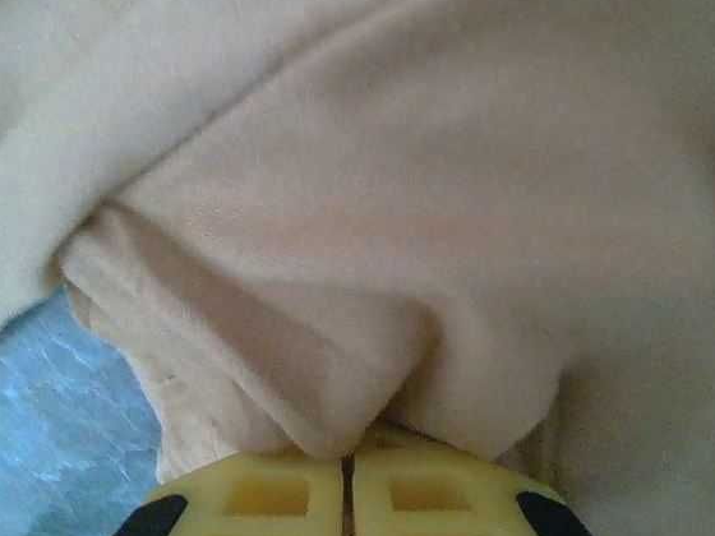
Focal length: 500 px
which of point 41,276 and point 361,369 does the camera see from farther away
Point 41,276

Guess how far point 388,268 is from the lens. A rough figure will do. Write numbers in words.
Three inches

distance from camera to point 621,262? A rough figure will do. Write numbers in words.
Three inches

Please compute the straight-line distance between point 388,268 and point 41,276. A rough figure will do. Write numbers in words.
Three inches

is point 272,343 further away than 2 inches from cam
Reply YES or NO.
YES

